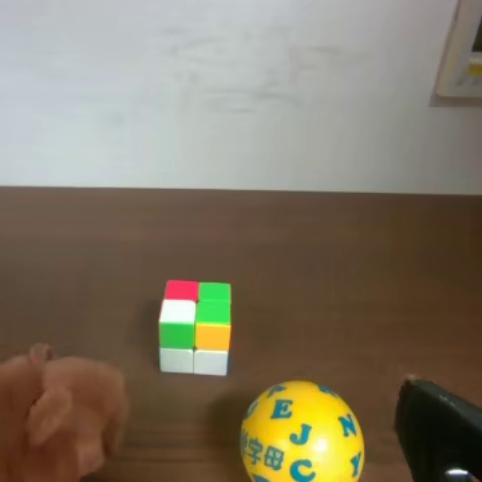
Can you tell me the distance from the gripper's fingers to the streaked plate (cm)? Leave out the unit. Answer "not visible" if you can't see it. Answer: not visible
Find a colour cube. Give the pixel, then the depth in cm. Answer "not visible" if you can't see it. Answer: x=196, y=326, 29.4 cm
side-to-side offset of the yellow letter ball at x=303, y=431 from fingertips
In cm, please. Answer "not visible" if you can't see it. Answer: 5.0 to the right
